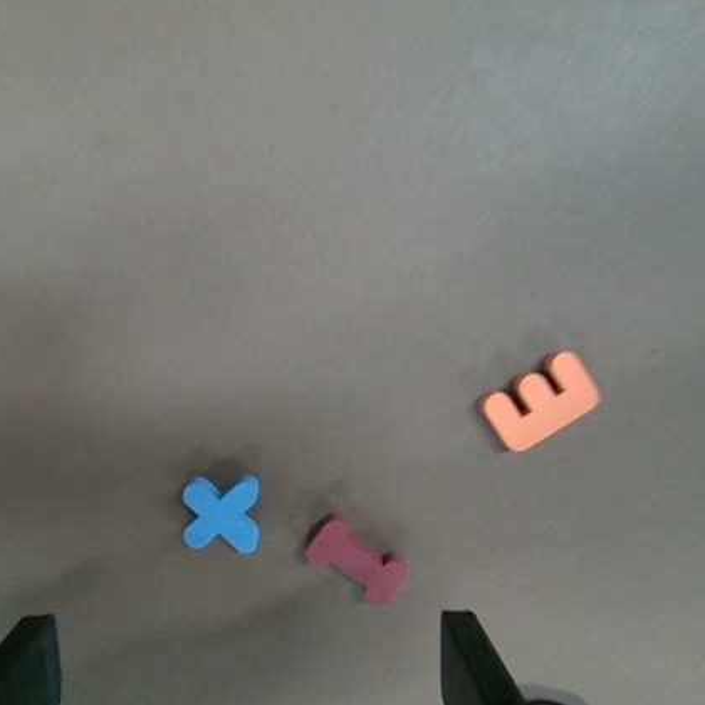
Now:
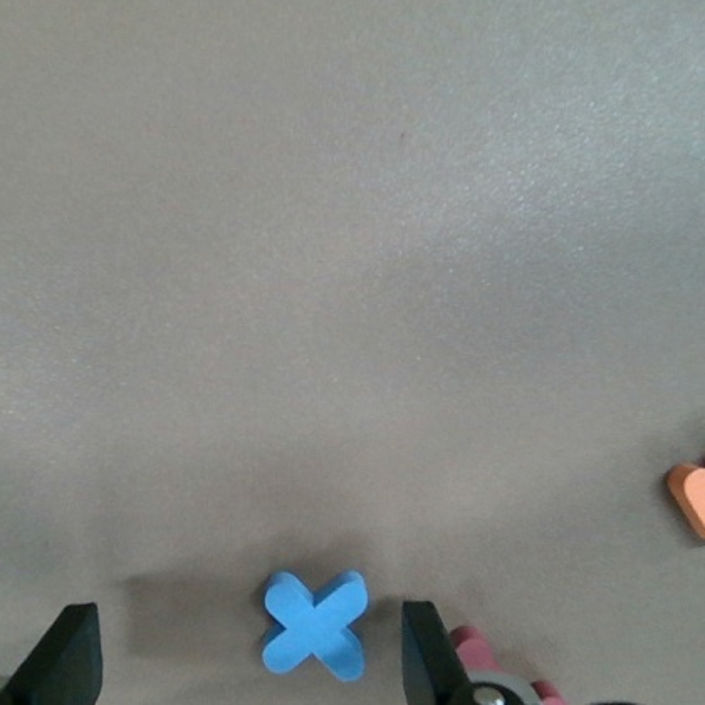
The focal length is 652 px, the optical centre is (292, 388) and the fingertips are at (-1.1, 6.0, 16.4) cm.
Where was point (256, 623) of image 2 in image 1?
[178, 513]
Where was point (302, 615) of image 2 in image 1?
[211, 506]
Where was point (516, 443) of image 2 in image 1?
[366, 379]
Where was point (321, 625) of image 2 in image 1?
[225, 512]
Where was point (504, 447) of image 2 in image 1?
[358, 381]
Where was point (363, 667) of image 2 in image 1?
[257, 541]
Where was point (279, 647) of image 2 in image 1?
[195, 529]
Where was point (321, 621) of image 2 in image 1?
[225, 510]
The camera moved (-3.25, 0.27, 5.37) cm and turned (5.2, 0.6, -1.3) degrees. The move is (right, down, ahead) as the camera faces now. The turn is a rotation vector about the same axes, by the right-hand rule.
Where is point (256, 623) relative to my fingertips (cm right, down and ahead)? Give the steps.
Match in image 1: (178, 513)
Lens distortion: small
Corrected for the turn = (178, 513) rotated by (-5.2, -0.6, 1.3) degrees = (165, 573)
Parallax in x = 165 − 256 = -91 px
Pixels from centre = 165 − 292 = -127 px
Depth = (focal length × move right − pixels from centre × move ahead) / parallax = (652 × (-3.25) − (-127) × 5.37) / (-91) = (-2119 − (-681.99)) / (-91) = -1437.01 / (-91) = 15.8 cm
Right of the camera = (x − centre x) × depth / focal length = (256 − 292) × 15.8 / 652 = -0.9 cm
Down from the camera = (y − centre y) × depth / focal length = (623 − 388) × 15.8 / 652 = 5.7 cm
Offset = (right, down, depth) − fingertips = (-0.9, 5.7, 15.8) − (-1.1, 6.0, 16.4) = (0.2, -0.3, -0.6) cm
Would closing now pinch that exact spot? yes
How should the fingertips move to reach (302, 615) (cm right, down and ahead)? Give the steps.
Match in image 1: (211, 506)
Lens distortion: small
Corrected for the turn = (211, 506) rotated by (-5.2, -0.6, 1.3) degrees = (199, 567)
Parallax in x = 199 − 302 = -103 px
Pixels from centre = 199 − 292 = -93 px
Depth = (focal length × move right − pixels from centre × move ahead) / parallax = (652 × (-3.25) − (-93) × 5.37) / (-103) = (-2119 − (-499.41)) / (-103) = -1619.59 / (-103) = 15.7 cm
Right of the camera = (x − centre x) × depth / focal length = (302 − 292) × 15.7 / 652 = 0.2 cm
Down from the camera = (y − centre y) × depth / focal length = (615 − 388) × 15.7 / 652 = 5.5 cm
Offset = (right, down, depth) − fingertips = (0.2, 5.5, 15.7) − (-1.1, 6.0, 16.4) = (1.3, -0.5, -0.7) cm
Would closing now pinch that exact spot? yes
